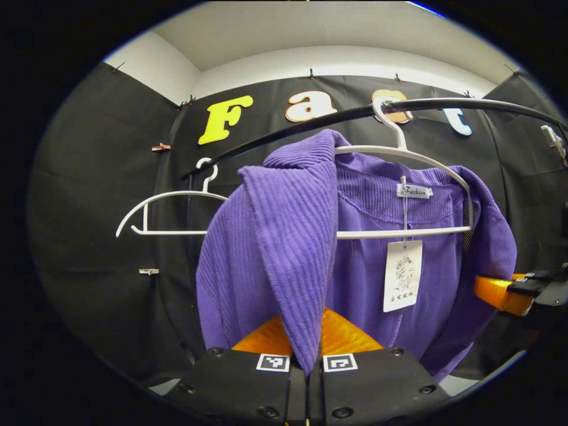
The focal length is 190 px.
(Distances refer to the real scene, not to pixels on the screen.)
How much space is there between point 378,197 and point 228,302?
18.1 centimetres

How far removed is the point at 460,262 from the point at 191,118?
128.9cm

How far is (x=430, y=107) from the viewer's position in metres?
0.148

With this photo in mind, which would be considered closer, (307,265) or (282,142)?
(307,265)

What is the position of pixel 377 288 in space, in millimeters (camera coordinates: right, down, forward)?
(98, 93, 170)

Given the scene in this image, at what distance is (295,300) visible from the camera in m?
0.077

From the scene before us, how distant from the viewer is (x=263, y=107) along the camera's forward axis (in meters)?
0.798

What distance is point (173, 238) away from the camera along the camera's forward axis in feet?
2.618

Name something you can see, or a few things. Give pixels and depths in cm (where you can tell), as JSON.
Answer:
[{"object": "purple ribbed jacket", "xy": [367, 261], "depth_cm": 17.1}, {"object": "black rail", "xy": [461, 105]}, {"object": "white paper tag", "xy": [402, 274], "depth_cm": 16.4}, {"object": "empty white hanger", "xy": [165, 207]}]

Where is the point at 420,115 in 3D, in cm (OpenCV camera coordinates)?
(63.8, -55.1, 61.5)

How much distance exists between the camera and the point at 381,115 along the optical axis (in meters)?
0.169

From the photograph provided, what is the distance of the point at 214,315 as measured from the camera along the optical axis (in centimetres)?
14.2

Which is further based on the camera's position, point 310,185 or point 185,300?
point 185,300

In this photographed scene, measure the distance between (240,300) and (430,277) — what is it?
0.219 metres

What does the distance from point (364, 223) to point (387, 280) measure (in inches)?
2.96

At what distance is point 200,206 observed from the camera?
0.793 m

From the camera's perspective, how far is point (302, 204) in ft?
0.313

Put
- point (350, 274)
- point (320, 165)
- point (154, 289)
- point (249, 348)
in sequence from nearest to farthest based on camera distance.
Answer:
point (249, 348)
point (320, 165)
point (350, 274)
point (154, 289)
